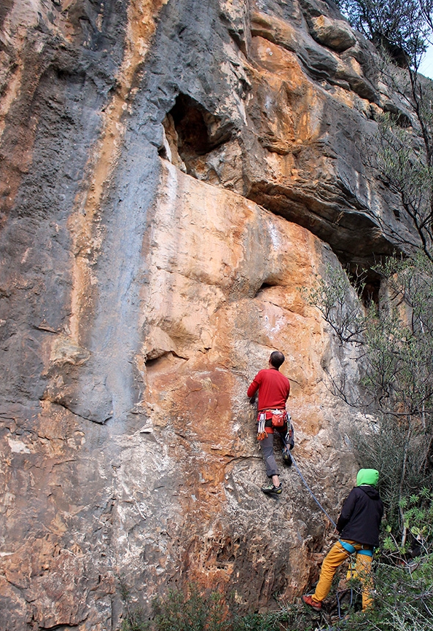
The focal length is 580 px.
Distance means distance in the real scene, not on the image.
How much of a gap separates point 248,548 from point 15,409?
284 cm

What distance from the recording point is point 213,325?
7555 millimetres

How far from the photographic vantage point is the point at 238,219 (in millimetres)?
8345

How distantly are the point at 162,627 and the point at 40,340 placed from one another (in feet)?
9.86

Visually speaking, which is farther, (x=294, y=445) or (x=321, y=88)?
(x=321, y=88)

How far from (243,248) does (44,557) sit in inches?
186

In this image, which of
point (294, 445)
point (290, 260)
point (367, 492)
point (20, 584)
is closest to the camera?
point (20, 584)

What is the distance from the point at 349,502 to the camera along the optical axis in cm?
600

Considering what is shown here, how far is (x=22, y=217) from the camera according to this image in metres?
6.40

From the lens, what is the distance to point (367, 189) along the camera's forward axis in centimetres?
998

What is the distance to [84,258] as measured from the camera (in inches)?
261

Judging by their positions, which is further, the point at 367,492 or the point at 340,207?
the point at 340,207

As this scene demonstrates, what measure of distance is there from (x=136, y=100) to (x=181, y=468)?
461cm

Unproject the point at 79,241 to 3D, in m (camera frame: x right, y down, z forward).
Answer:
(-1.57, -0.84, 6.65)

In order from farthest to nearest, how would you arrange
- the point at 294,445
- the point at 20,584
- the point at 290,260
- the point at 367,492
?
the point at 290,260 > the point at 294,445 > the point at 367,492 > the point at 20,584

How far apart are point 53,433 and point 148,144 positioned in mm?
3836

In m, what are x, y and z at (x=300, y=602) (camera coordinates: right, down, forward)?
(0.89, 3.04, 6.14)

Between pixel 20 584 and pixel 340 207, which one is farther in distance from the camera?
pixel 340 207

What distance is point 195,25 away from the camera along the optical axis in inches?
327

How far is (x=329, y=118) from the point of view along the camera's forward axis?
974 cm

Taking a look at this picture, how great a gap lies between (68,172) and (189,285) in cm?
199

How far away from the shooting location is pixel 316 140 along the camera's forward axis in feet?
31.0

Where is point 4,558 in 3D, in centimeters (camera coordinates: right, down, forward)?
(-186, 214, 512)
